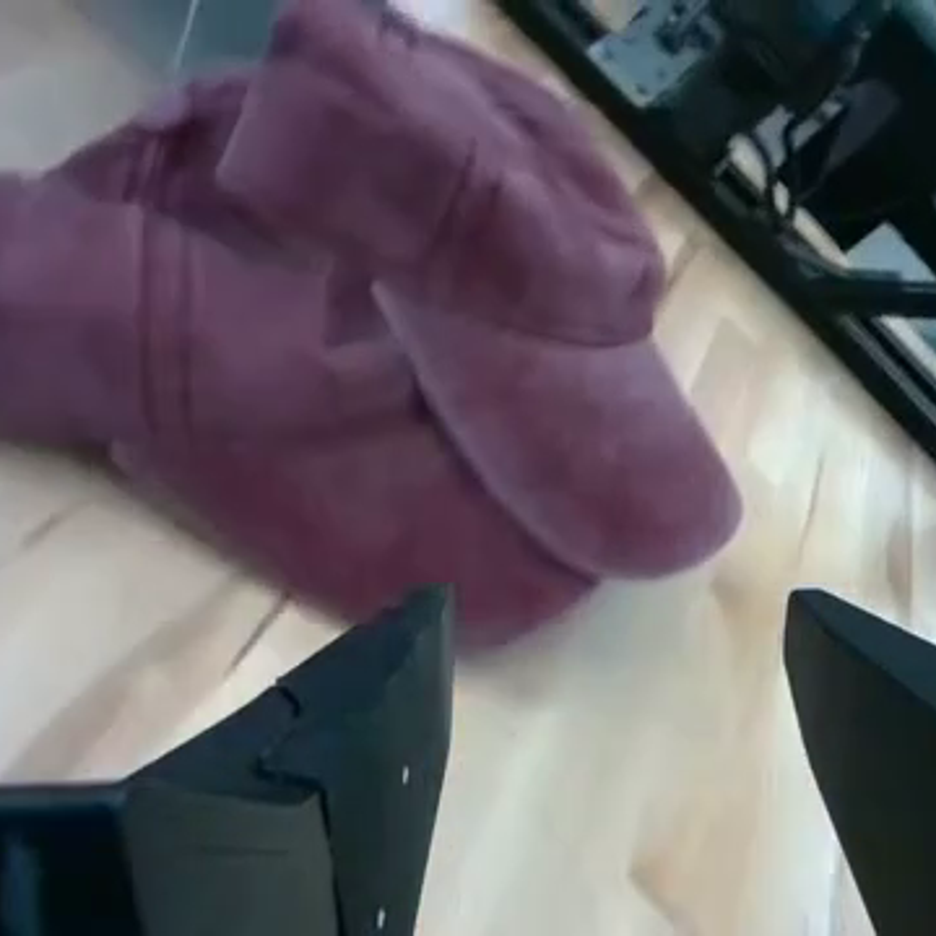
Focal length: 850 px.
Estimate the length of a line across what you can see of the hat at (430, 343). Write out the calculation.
True span: about 21.5 cm
Opposite edges: (61, 169), (733, 487)
Span in pixels = sqrt((733 - 61)^2 + (487 - 169)^2) = 743 px
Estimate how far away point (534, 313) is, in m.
0.235
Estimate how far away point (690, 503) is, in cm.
26.8
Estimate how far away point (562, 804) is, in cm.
25.3
